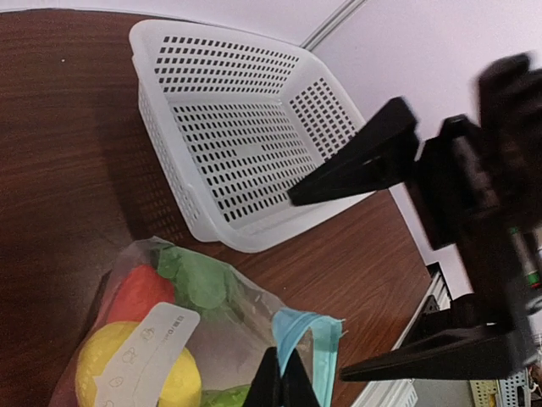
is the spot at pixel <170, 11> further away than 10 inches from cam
Yes.
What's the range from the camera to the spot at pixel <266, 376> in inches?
2.8 inches.
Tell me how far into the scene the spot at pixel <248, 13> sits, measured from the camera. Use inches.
21.2 inches.
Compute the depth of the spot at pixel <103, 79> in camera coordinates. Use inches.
11.5 inches.
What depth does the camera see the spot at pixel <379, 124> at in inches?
5.0 inches.
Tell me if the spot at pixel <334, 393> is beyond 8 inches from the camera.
Yes.
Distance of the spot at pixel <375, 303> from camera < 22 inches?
Yes.
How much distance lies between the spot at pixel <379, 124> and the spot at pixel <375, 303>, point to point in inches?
15.2 inches.
